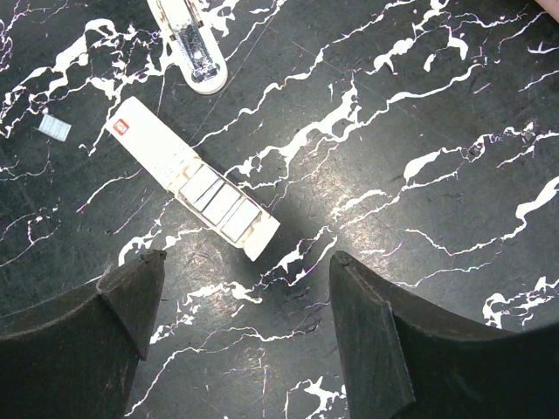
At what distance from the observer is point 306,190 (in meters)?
0.244

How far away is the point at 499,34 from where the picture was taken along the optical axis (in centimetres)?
23.9

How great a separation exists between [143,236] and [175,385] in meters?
0.102

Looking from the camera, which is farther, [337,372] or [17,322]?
[337,372]

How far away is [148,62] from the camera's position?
246mm

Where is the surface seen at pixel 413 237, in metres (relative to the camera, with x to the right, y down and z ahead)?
(0.084, 0.018, 0.243)

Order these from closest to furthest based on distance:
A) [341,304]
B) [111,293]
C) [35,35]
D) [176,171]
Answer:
[111,293], [341,304], [176,171], [35,35]

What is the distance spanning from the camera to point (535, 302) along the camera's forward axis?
24.1cm

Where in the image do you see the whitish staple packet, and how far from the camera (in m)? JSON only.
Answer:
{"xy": [198, 185], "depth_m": 0.233}

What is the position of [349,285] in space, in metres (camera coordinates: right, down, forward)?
(0.021, 0.023, 0.114)

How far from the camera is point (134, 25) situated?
9.70 inches

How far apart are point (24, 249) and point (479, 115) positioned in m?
0.312

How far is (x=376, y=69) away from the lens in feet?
0.794

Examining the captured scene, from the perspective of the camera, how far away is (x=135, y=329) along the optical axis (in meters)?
0.115

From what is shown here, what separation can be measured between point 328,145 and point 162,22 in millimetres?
135

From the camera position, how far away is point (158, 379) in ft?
0.817

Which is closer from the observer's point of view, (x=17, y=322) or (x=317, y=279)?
(x=17, y=322)

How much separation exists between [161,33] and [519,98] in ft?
0.758
